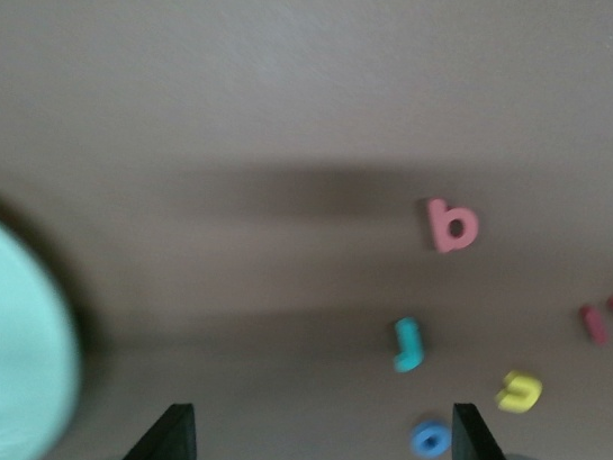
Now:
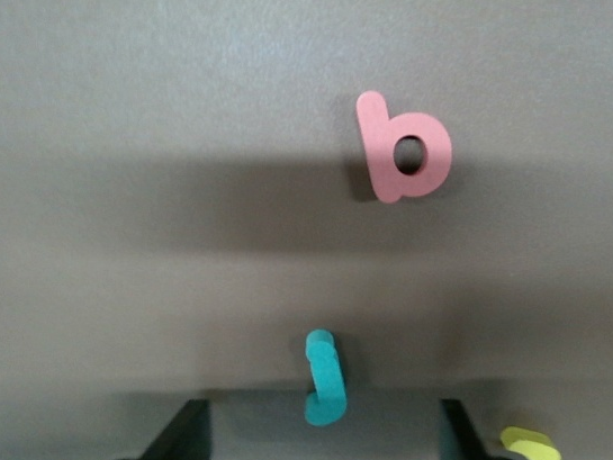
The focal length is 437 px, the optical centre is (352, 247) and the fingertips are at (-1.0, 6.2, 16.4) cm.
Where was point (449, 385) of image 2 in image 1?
[479, 346]
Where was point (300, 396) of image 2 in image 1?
[391, 354]
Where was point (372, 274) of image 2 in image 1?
[436, 286]
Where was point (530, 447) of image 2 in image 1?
[524, 379]
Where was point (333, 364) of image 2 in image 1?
[413, 337]
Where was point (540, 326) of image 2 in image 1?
[528, 312]
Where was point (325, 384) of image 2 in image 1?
[407, 348]
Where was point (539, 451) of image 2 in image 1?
[529, 382]
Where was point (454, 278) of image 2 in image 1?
[480, 288]
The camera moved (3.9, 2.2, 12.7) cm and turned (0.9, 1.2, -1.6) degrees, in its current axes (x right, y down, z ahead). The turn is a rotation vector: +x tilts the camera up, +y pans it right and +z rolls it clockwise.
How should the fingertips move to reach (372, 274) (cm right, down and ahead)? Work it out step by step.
Match in image 1: (436, 286)
Lens distortion: small
With the camera's turn undone = (436, 286) rotated by (-0.9, -1.2, 1.6) degrees = (425, 295)
Shift in x = 425 - 372 = 53 px
Pixels from centre = 425 - 352 = 73 px
Depth = (focal length × move right - pixels from centre × move ahead) / shift = (437 × 3.9 - 73 × 12.7) / 53 = (1704.3 - 927.1) / 53 = 777.2 / 53 = 14.7 cm
Right of the camera = (x - centre x) × depth / focal length = (372 - 352) × 14.7 / 437 = 0.7 cm
Down from the camera = (y - centre y) × depth / focal length = (274 - 247) × 14.7 / 437 = 0.9 cm
From the fingertips = (right, down, depth) - fingertips = (0.7, 0.9, 14.7) - (-1.0, 6.2, 16.4) = (1.7, -5.3, -1.7) cm
If I closed now, would that point be between the fingertips? no
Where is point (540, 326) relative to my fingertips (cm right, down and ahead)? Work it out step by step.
Match in image 1: (528, 312)
Lens distortion: small
With the camera's turn undone = (528, 312) rotated by (-0.9, -1.2, 1.6) degrees = (516, 323)
Shift in x = 516 - 540 = -24 px
Pixels from centre = 516 - 352 = 164 px
Depth = (focal length × move right - pixels from centre × move ahead) / shift = (437 × 3.9 - 164 × 12.7) / (-24) = (1704.3 - 2082.8) / (-24) = -378.5 / (-24) = 15.8 cm
Right of the camera = (x - centre x) × depth / focal length = (540 - 352) × 15.8 / 437 = 6.8 cm
Down from the camera = (y - centre y) × depth / focal length = (326 - 247) × 15.8 / 437 = 2.9 cm
From the fingertips = (right, down, depth) - fingertips = (6.8, 2.9, 15.8) - (-1.0, 6.2, 16.4) = (7.8, -3.3, -0.6) cm
If I closed now, would that point be between the fingertips? no
